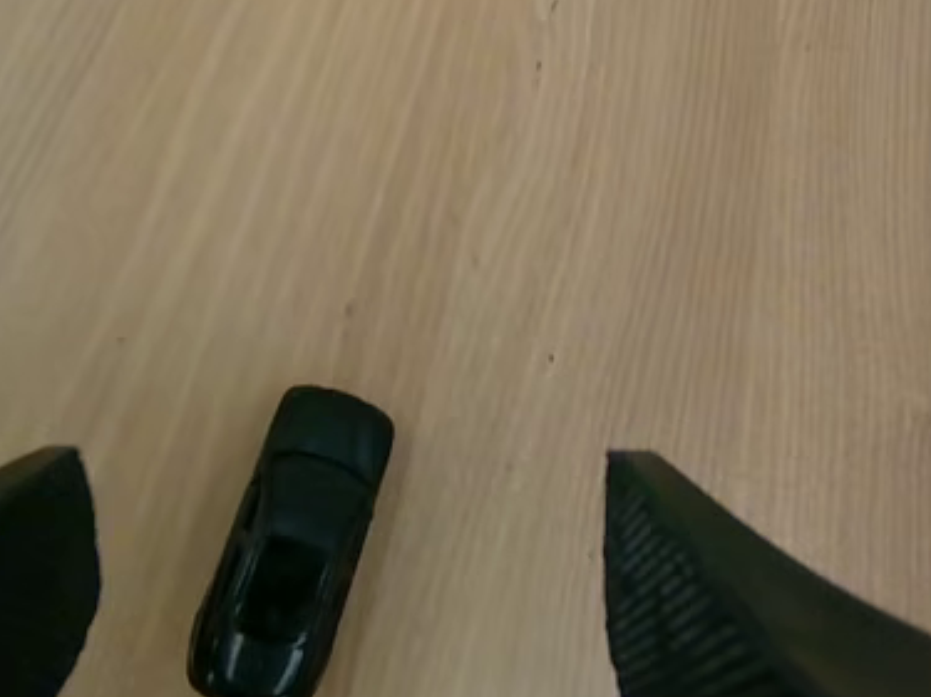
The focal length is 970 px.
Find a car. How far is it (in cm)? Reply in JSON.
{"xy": [296, 546], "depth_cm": 19.3}
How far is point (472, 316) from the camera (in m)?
0.24
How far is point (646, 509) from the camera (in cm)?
10.1
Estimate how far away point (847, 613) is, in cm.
7.7
